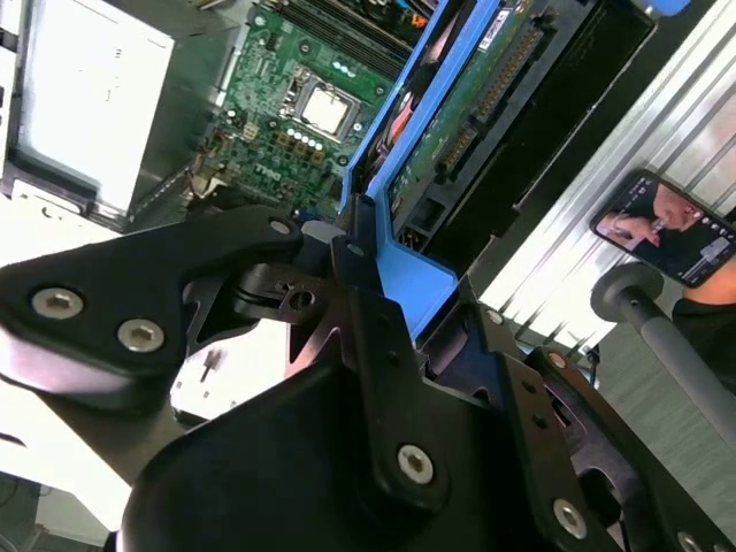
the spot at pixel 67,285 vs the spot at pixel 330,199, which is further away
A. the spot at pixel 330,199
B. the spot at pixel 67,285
A. the spot at pixel 330,199
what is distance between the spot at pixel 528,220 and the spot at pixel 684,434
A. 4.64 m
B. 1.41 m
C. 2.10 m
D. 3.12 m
C. 2.10 m
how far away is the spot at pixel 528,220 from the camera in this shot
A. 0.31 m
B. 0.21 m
A. 0.31 m
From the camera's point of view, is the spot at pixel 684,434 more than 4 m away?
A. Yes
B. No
B. No
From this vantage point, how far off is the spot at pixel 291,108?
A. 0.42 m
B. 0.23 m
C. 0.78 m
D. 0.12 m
A. 0.42 m
